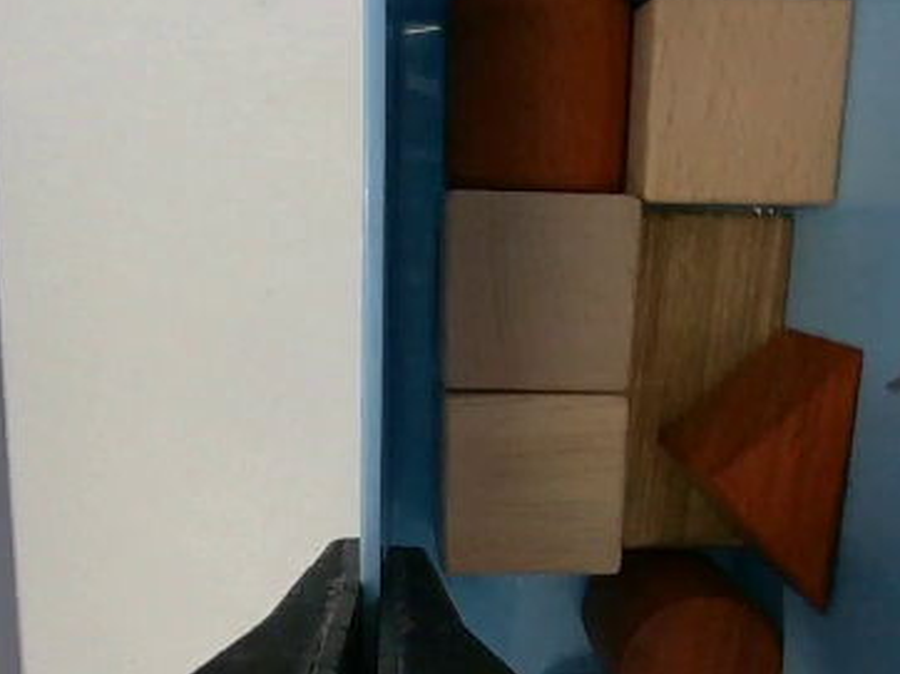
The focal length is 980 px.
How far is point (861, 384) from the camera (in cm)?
14.4
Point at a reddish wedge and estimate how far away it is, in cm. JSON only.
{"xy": [779, 451], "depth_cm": 14.6}
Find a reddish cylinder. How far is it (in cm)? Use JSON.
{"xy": [540, 83], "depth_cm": 14.2}
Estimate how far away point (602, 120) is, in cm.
14.5
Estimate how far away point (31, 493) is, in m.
0.373
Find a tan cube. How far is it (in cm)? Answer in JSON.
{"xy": [739, 95], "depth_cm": 14.3}
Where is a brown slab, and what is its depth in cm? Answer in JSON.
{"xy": [719, 302], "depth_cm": 16.1}
